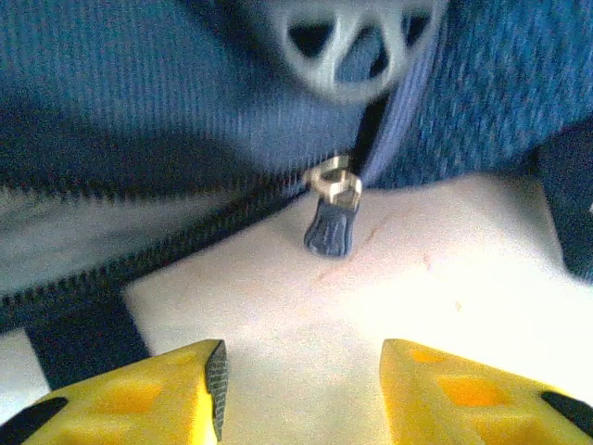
Should the hand be moved left or right to match up with the dark strap at (94,340)? Tell me briefly.
left
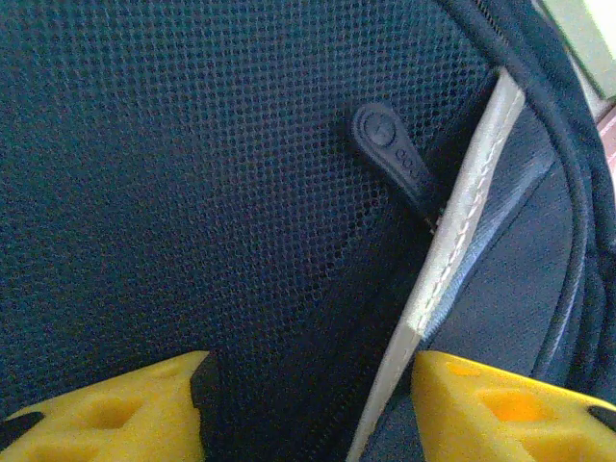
Should the hand be moved left or right to match up with the bag at (197,204)? Tell me briefly.
left
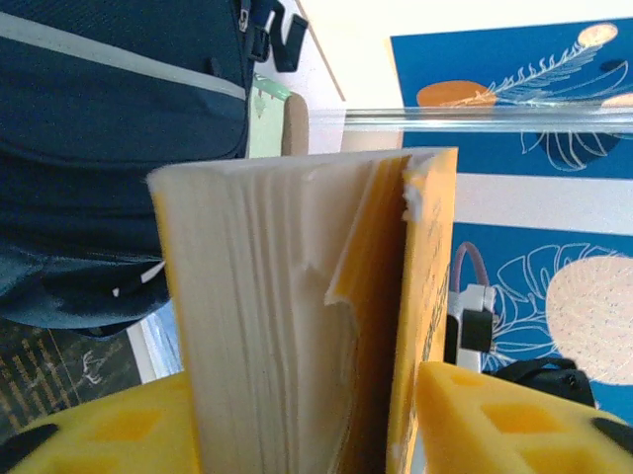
Should the hand be moved left or right to match up with the bag at (120,89)? Tell me briefly.
left
